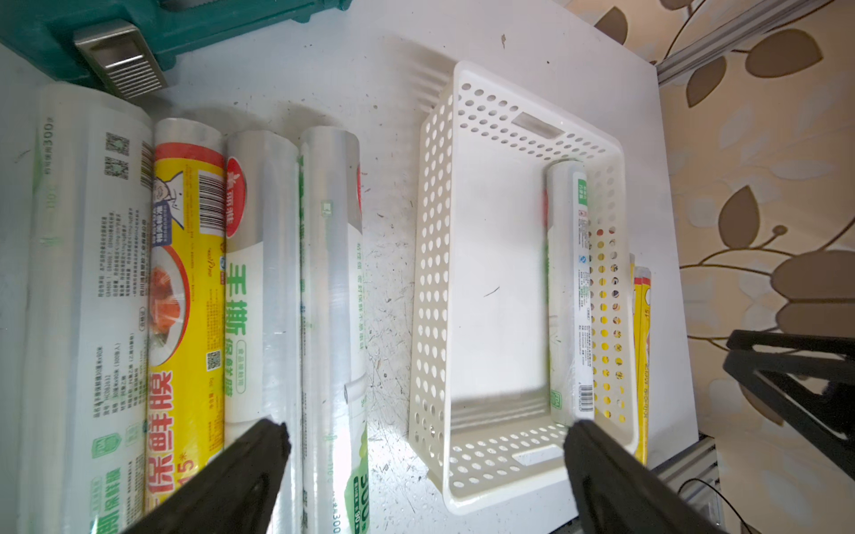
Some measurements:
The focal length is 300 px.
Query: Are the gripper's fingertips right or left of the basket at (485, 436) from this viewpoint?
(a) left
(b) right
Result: (a)
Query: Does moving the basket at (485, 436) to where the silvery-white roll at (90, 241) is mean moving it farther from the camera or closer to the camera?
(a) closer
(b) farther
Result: (a)
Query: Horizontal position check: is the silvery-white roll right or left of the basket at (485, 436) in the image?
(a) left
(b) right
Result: (a)
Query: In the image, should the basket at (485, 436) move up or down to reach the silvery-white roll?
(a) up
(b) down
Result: (a)
